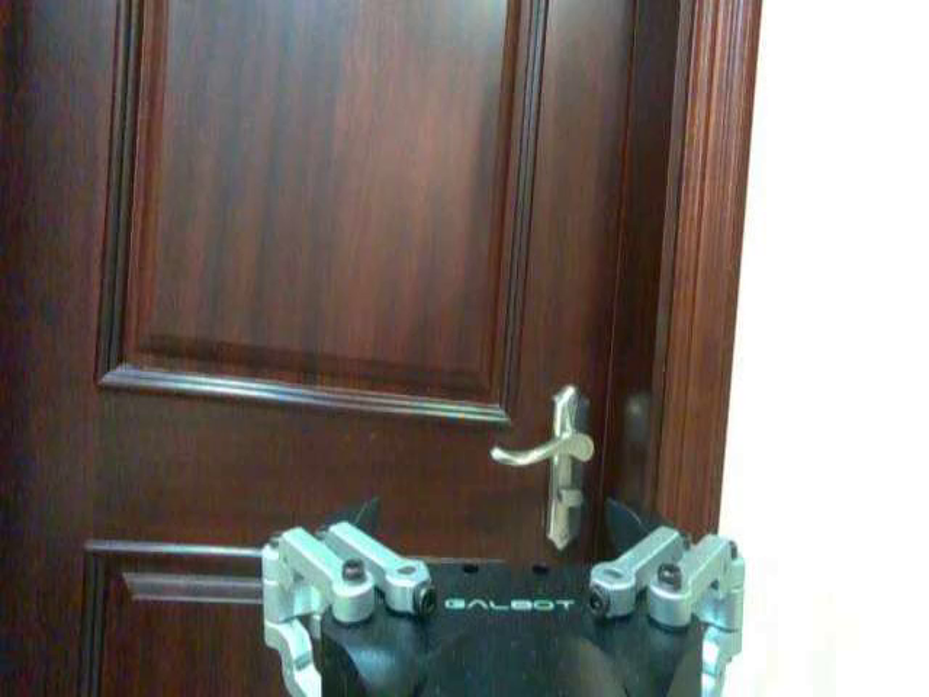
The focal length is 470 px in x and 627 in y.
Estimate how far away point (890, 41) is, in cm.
51.6
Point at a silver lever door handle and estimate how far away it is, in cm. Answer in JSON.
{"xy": [572, 443], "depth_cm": 50.5}
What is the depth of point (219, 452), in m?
0.49
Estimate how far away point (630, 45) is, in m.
0.56
